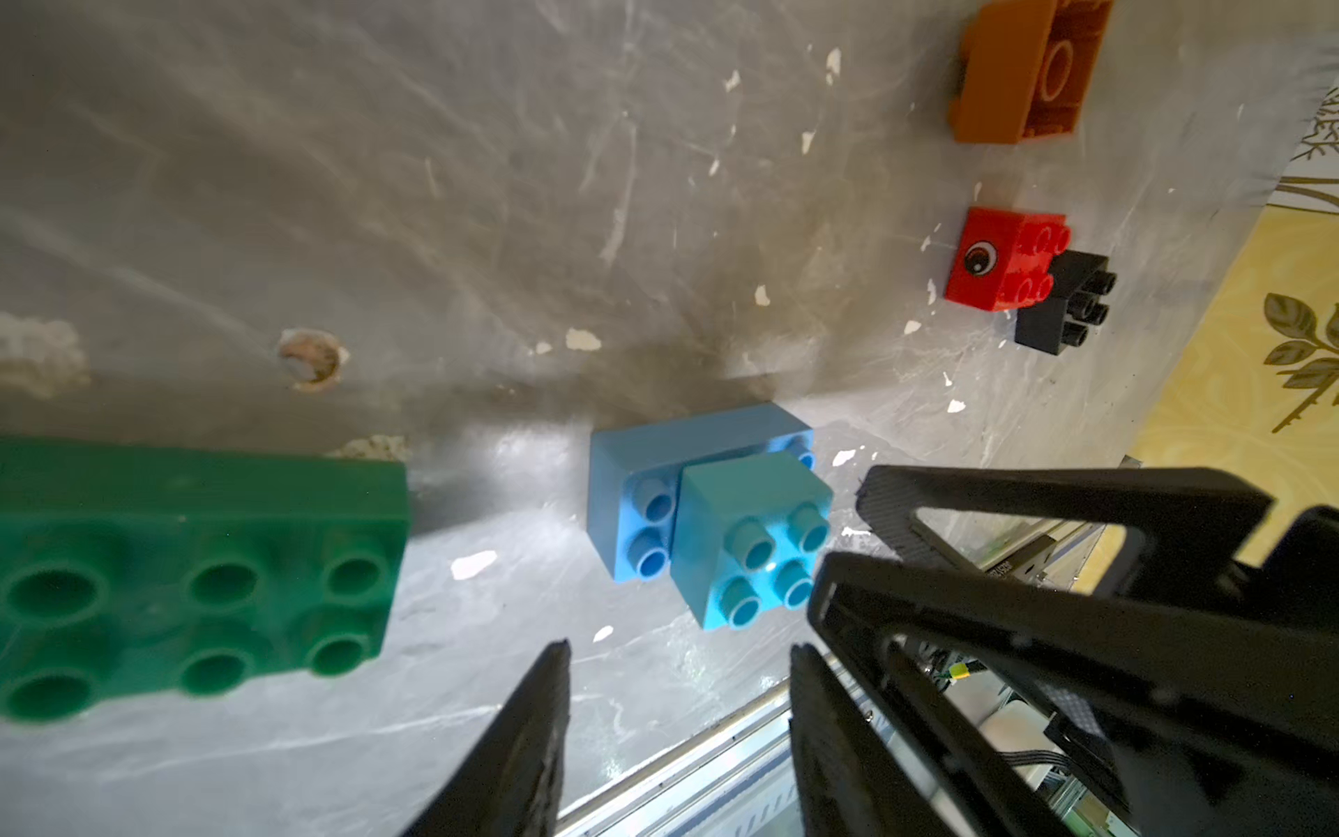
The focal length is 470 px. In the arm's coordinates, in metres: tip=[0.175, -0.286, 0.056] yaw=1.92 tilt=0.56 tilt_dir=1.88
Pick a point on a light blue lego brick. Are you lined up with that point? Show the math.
Light blue lego brick: at (755, 503)
Where the gripper would land: (605, 564)
Gap right in the image ≈ 0.029 m
Gap up in the image ≈ 0.020 m
Image right, in the arm's axes = (cos(yaw), sin(yaw)) = (cos(1.92), sin(1.92)) = (-0.342, 0.940)
Image up, in the arm's axes = (-sin(yaw), cos(yaw)) = (-0.940, -0.342)
Move = gap right · image right + gap up · image up = 0.029 · (-0.342, 0.940) + 0.020 · (-0.940, -0.342) = (-0.029, 0.020) m
New position = tip + move = (0.175, -0.286) + (-0.029, 0.020) = (0.146, -0.266) m
Distance to move = √((-0.029)² + 0.020²) = 0.035 m
Lined up (within 0.02 m)? 0.035 ≥ 0.02, so no
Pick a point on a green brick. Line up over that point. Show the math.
Green brick: at (192, 570)
Where the gripper would land: (605, 564)
Gap right in the image ≈ -0.065 m
Gap up in the image ≈ 0.038 m
Image right, in the arm's axes = (cos(yaw), sin(yaw)) = (cos(1.92), sin(1.92)) = (-0.342, 0.940)
Image up, in the arm's axes = (-sin(yaw), cos(yaw)) = (-0.940, -0.342)
Move = gap right · image right + gap up · image up = -0.065 · (-0.342, 0.940) + 0.038 · (-0.940, -0.342) = (-0.013, -0.074) m
New position = tip + move = (0.175, -0.286) + (-0.013, -0.074) = (0.162, -0.360) m
Distance to move = √((-0.013)² + (-0.074)²) = 0.075 m
Lined up already (within 0.02 m)? 0.075 ≥ 0.02, so no
